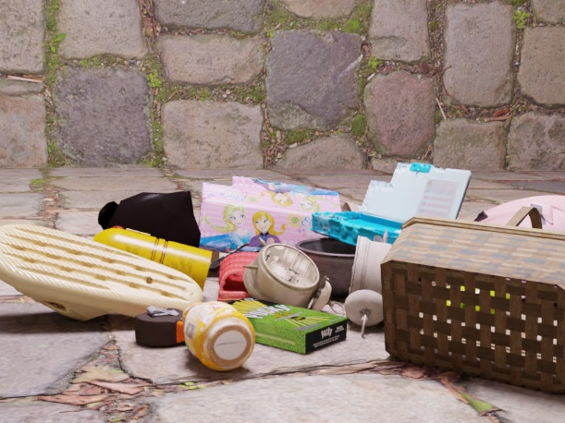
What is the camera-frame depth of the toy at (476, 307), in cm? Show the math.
Opposite edges: (446, 305), (510, 294)
Real size across the line of sight ≈ 8.4 cm
Size in the image = √((510 − 446)² + (305 − 294)²) = 65 px
Focal length ≈ 850 px
Depth = focal length × real size ÷ size in the image = 850 × 8.4 ÷ 65 = 109.8 cm
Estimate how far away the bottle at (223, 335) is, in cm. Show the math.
Opposite edges: (182, 334), (254, 334)
Real size across the line of sight ≈ 7.4 cm
Size in the image = 254 − 182 = 72 px
Depth = focal length × real size ÷ size in the image = 850 × 7.4 ÷ 72 = 87.4 cm
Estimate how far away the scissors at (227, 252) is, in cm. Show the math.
Opposite edges: (210, 266), (248, 243)
Real size across the line of sight ≈ 6.6 cm
Size in the image = √((248 − 210)² + (266 − 243)²) = 44 px
Depth = focal length × real size ÷ size in the image = 850 × 6.6 ÷ 44 = 127.5 cm
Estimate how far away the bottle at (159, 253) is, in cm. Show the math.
Opposite edges: (101, 230), (206, 276)
Real size across the line of sight ≈ 14.9 cm
Size in the image = √((206 − 101)² + (276 − 230)²) = 115 px
Depth = focal length × real size ÷ size in the image = 850 × 14.9 ÷ 115 = 110.1 cm
